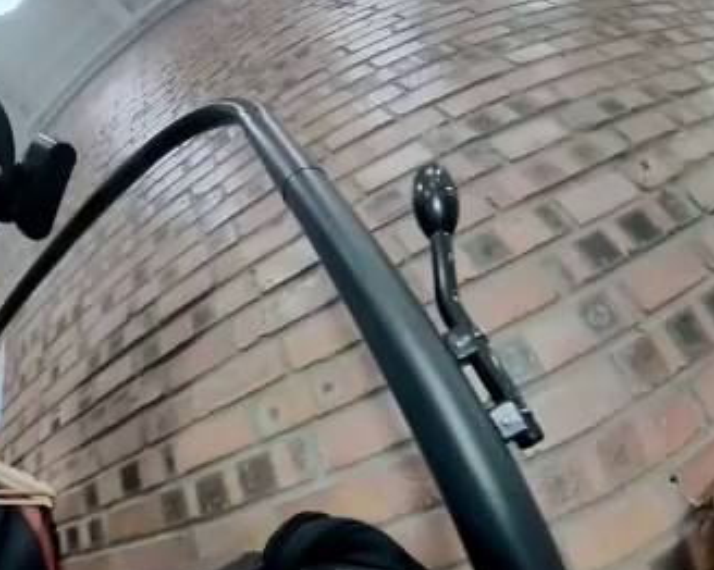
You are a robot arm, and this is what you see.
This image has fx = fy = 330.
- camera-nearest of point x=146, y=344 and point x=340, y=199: Point x=340, y=199
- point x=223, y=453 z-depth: 13.2 inches
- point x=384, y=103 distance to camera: 23.0 inches
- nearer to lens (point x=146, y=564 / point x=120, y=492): Point x=146, y=564
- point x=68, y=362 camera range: 20.0 inches
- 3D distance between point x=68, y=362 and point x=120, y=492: 13.7 inches
